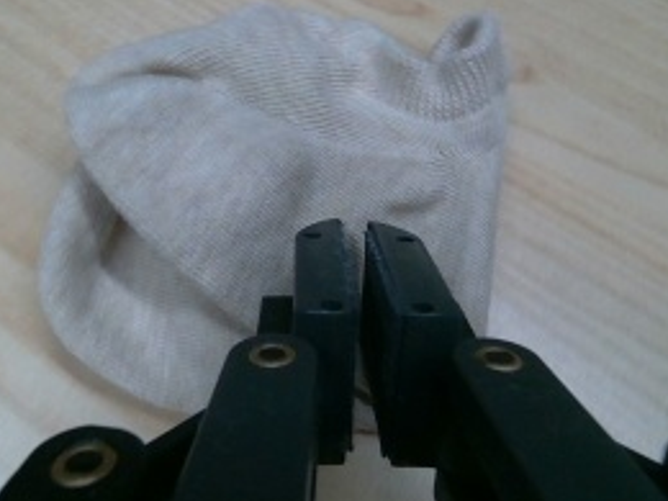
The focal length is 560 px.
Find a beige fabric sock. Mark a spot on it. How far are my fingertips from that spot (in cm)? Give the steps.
Where the fingertips would meet: at (351, 284), depth ≈ 11.2 cm
Beige fabric sock: at (265, 122), depth ≈ 10.0 cm
Forward = object depth - fingertip depth = 10.0 - 11.2 = -1.2 cm
Right of the fingertips ≈ -1.6 cm
Down from the fingertips ≈ -3.0 cm
Distance = √(forward² + right² + down²) = √((-1.2)² + (-1.6)² + (-3.0)²) = 3.6 cm
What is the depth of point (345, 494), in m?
0.103
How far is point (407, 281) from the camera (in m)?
0.080
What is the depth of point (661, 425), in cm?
11.4
